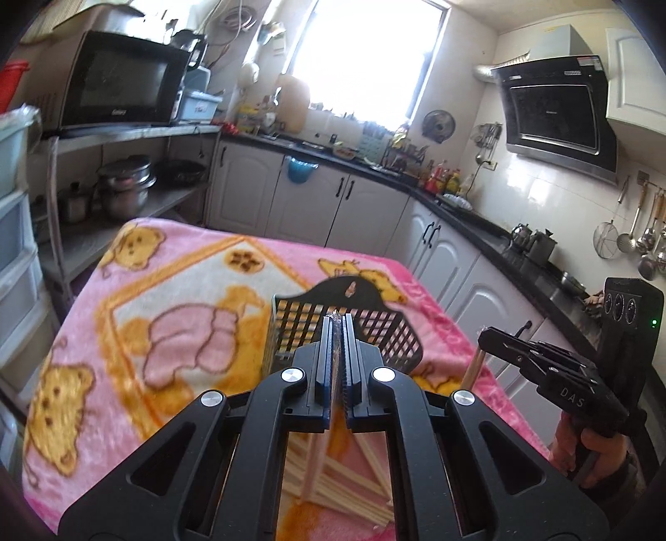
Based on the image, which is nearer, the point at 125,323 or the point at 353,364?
the point at 353,364

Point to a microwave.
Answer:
(121, 83)

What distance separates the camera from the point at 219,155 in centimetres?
136.0

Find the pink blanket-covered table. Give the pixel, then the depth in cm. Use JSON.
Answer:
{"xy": [166, 291], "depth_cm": 37.1}

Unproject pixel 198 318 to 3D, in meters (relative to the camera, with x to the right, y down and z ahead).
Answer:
(-0.206, 0.082, 0.352)

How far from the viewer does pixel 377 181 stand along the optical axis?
150.7cm

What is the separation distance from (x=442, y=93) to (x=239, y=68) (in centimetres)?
161.9

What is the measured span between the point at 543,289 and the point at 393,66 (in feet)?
6.869

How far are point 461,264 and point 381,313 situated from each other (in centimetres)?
77.6

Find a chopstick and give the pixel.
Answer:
[316, 462]

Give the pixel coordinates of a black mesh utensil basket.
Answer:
(347, 295)

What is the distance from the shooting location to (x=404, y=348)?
0.314 meters

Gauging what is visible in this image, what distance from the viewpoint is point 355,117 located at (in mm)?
1810

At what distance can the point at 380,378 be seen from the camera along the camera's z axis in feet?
0.247

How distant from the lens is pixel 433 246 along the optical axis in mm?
1189

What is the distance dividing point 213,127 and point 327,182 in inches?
29.67

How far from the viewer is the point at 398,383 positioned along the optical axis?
7.3 centimetres

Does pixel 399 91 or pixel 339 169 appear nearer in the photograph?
pixel 339 169

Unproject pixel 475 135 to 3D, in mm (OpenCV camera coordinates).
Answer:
(1213, -1098, 1717)

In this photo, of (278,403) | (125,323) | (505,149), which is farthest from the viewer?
(505,149)

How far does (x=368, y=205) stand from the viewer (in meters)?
1.575
